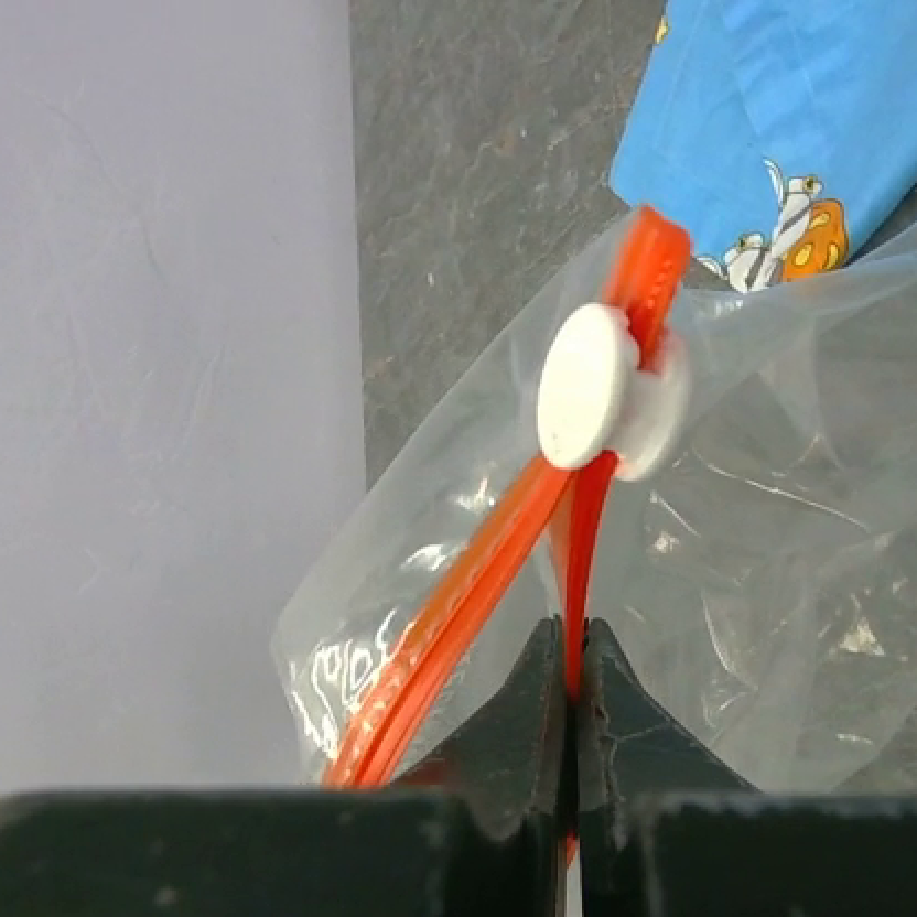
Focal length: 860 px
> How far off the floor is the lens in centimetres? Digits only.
24.5
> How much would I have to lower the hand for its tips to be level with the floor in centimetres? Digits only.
16.7
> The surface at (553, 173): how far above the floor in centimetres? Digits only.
0.0
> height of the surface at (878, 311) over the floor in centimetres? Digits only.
2.8
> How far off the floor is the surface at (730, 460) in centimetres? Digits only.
5.5
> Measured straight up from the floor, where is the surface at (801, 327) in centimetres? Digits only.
4.3
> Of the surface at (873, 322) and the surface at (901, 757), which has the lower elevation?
surface at (901, 757)
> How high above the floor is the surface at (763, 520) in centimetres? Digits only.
4.6
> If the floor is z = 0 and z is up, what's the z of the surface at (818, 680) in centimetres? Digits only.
2.6
